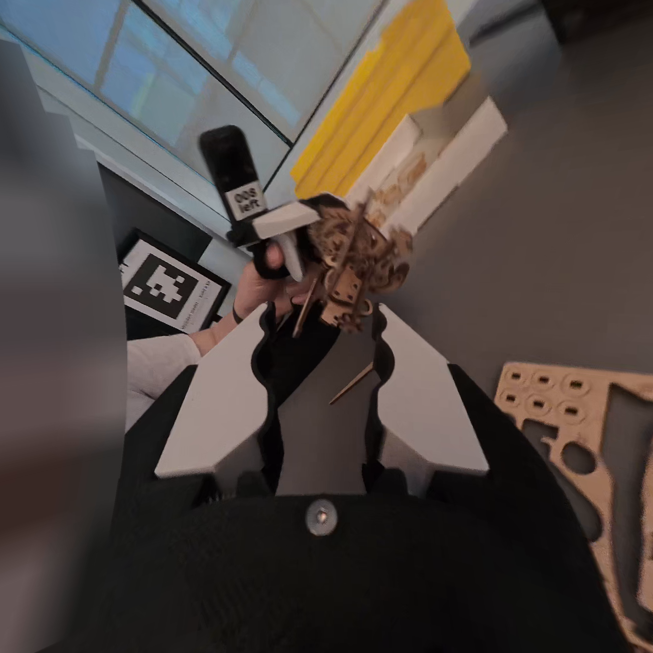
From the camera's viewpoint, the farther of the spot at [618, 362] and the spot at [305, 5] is the spot at [305, 5].
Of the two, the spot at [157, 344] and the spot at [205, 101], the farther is the spot at [205, 101].
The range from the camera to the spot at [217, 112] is 2.3 m.
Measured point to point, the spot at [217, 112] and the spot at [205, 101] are 0.1 m apart.
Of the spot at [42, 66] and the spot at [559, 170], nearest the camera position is the spot at [559, 170].
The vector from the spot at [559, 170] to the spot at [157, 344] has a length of 0.5 m.
